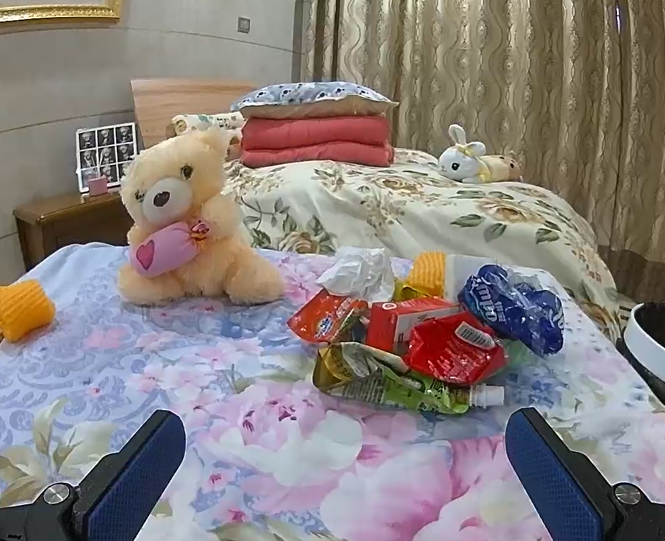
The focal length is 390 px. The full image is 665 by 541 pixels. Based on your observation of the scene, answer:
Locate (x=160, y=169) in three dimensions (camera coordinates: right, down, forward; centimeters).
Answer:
(-18.0, -10.9, 37.3)

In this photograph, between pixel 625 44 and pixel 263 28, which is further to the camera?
pixel 263 28

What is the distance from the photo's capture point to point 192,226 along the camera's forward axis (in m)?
0.385

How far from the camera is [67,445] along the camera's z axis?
0.212 metres

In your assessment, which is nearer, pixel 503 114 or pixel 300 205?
pixel 300 205

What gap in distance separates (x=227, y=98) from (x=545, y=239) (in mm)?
1571

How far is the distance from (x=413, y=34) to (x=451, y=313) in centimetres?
203.6

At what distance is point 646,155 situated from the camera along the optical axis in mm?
1409

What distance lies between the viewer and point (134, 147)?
129.7cm

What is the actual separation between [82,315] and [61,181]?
1.198m

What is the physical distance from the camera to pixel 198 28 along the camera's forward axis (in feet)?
5.233

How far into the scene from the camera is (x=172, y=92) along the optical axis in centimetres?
146.1

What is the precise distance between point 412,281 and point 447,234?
0.569 metres

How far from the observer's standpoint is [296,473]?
0.710 ft

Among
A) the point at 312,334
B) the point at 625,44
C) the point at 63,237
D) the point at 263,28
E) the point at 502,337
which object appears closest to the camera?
the point at 502,337

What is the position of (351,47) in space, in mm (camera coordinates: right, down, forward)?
(102, -1307, 2020)

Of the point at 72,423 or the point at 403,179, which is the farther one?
the point at 403,179

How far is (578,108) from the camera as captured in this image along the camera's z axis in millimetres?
1511

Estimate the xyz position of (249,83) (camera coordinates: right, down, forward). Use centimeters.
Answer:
(-44.9, -100.9, 190.2)

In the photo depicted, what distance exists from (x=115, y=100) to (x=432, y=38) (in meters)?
1.599

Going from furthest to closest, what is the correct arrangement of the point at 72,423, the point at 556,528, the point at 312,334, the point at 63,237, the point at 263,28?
the point at 263,28 → the point at 63,237 → the point at 312,334 → the point at 72,423 → the point at 556,528

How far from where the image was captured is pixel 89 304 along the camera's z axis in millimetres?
421

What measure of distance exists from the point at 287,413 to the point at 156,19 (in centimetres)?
184.9
